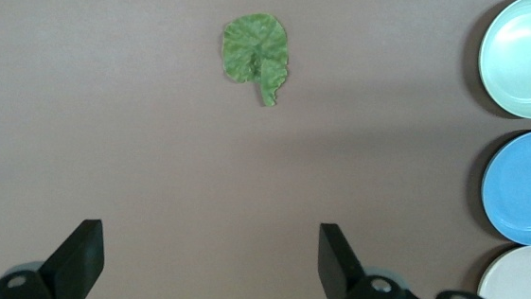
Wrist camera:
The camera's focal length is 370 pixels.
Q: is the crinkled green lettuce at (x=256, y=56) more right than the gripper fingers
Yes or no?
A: Yes
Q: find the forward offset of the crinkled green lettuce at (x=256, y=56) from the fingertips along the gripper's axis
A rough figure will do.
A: About 17 in
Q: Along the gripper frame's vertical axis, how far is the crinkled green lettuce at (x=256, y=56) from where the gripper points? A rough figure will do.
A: 4 in up
